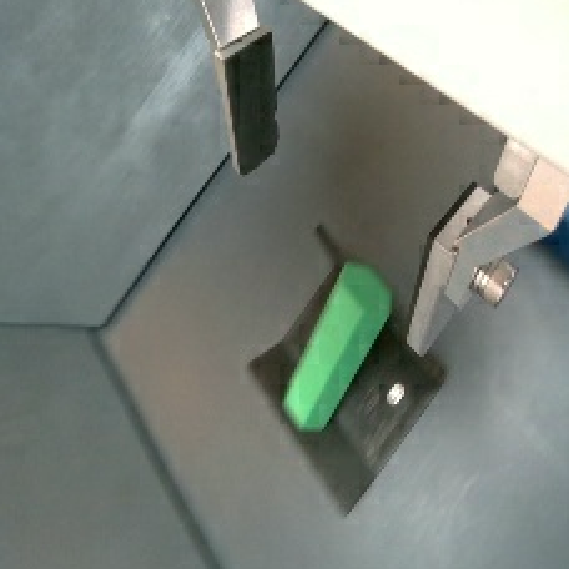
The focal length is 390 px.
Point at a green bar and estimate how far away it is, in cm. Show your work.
Location: (358, 308)
Edges: (310, 337), (362, 361)
Size in pixels = sqrt((362 - 310)^2 + (361 - 337)^2) = 57 px
Actual size ≈ 3.9 cm
Depth = focal length * actual size / size in pixels = 390 * 3.9 / 57 = 26.7 cm
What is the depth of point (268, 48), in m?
0.14
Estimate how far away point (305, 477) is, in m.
0.34
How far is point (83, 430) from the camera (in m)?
0.36
